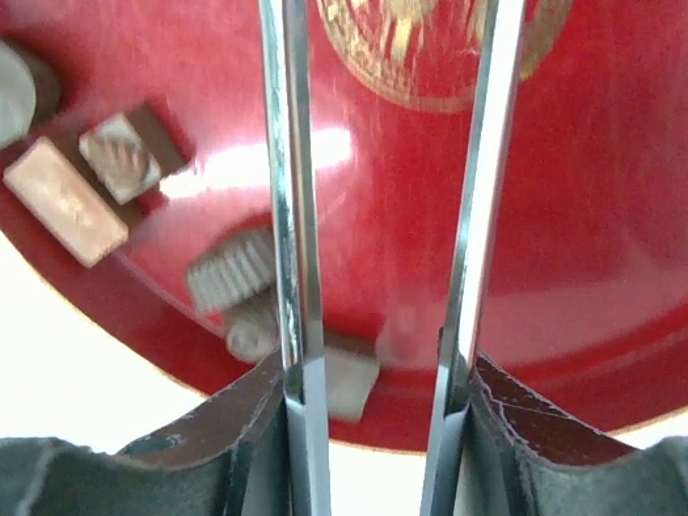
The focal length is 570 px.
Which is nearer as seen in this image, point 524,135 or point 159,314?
point 524,135

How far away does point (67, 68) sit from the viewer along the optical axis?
17.7 centimetres

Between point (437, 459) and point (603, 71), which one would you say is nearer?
point (437, 459)

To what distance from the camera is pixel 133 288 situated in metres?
0.201

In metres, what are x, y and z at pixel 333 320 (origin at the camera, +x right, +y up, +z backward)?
(-0.003, -0.022, -0.203)

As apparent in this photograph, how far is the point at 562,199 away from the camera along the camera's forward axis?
0.173m

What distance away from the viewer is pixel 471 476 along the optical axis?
80mm

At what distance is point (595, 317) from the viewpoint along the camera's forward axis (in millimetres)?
189

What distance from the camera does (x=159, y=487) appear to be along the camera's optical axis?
4.6 centimetres

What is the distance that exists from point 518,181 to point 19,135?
148 mm

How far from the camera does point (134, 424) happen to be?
0.243 meters

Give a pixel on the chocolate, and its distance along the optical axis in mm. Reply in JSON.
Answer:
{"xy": [68, 197], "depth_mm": 179}

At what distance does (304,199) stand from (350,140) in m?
0.085

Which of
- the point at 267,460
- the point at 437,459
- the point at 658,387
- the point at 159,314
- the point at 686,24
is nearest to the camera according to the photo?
the point at 267,460

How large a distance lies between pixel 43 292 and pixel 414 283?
0.139 m

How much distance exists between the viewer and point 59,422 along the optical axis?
0.815 feet

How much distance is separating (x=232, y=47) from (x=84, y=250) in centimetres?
8.0

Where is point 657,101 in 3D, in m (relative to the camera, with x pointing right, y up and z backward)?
(0.090, 0.045, -0.156)

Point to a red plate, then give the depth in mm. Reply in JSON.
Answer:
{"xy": [684, 152], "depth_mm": 161}
